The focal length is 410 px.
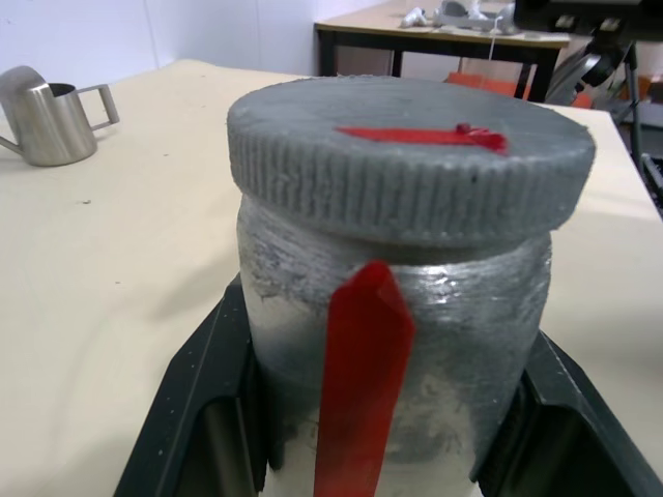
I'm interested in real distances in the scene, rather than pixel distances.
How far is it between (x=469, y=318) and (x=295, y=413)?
0.03 meters

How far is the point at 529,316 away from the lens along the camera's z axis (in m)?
0.06

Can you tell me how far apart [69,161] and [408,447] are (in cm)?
46.7

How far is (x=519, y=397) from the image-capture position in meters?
0.06

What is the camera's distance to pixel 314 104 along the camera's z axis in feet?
0.20

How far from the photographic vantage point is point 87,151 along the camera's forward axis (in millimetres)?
426

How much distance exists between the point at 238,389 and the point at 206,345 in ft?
0.03

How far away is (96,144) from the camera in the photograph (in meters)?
0.46

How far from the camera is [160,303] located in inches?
10.01

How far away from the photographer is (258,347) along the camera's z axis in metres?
0.06

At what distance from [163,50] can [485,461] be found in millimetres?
870

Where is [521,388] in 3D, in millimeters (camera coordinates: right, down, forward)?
(29, 21, 62)

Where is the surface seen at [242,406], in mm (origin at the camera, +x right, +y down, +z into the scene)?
(-13, 23, 59)

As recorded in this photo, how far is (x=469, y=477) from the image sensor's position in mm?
66

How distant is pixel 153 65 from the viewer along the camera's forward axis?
750mm

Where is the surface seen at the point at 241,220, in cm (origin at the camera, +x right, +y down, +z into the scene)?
(-1.3, -0.4, 6.1)
